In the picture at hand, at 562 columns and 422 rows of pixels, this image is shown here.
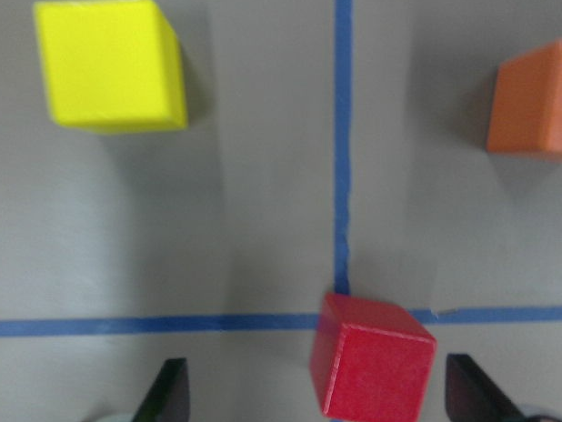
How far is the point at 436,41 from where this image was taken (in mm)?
234

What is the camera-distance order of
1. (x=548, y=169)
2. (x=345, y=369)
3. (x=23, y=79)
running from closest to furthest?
(x=345, y=369), (x=23, y=79), (x=548, y=169)

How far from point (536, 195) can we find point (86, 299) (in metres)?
0.267

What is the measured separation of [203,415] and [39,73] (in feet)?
0.700

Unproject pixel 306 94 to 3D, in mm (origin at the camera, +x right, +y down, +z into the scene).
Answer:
(14, -64, 233)

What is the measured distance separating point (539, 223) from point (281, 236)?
0.153 m

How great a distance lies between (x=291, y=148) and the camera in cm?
23.6

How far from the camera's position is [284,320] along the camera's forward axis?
247 millimetres

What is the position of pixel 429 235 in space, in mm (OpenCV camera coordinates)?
(87, 14, 246)

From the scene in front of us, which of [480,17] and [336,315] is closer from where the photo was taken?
[336,315]

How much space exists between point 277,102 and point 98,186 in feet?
0.358

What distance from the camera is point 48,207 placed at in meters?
0.232

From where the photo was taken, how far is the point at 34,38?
22.2 centimetres

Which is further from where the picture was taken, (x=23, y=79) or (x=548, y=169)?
(x=548, y=169)

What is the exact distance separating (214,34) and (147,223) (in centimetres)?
10.9

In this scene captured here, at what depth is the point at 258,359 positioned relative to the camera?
9.81 inches

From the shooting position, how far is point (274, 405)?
0.830 ft

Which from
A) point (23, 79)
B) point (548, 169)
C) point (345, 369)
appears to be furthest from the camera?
point (548, 169)

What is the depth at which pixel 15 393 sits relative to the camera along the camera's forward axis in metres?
0.243

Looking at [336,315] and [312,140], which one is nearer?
[336,315]

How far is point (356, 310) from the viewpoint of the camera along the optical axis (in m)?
0.222

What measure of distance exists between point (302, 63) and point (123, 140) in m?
0.106

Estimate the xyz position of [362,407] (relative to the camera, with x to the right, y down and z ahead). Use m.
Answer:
(0.040, 0.096, 0.205)
